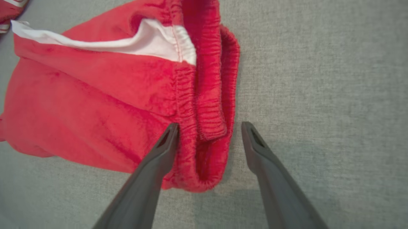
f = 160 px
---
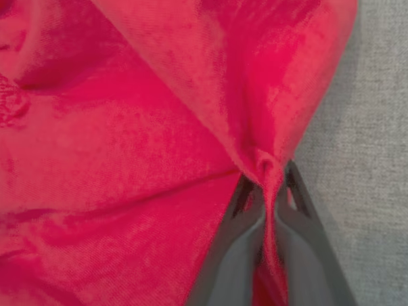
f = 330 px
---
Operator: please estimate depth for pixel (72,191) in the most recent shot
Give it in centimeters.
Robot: Looks like 14.0cm.
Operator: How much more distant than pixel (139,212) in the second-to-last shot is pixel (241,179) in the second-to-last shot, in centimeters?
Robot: The gap is 4.8cm.
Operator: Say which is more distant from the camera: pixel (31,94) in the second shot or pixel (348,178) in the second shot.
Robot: Pixel (31,94) in the second shot lies farther out.
